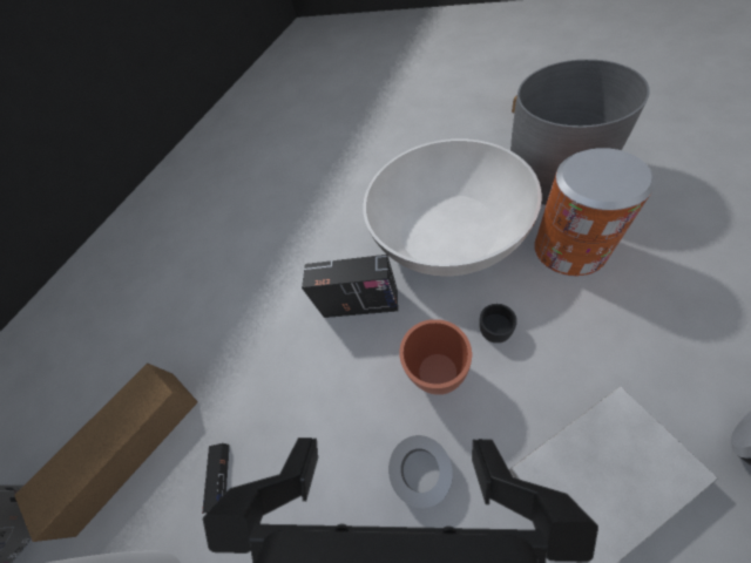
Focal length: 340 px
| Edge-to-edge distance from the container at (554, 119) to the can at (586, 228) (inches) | 0.9 |
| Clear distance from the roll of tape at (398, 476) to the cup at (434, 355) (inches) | 1.4 |
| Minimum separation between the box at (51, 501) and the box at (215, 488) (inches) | 2.2 |
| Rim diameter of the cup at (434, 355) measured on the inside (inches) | 2.1 |
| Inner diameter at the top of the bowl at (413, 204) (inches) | 7.2 |
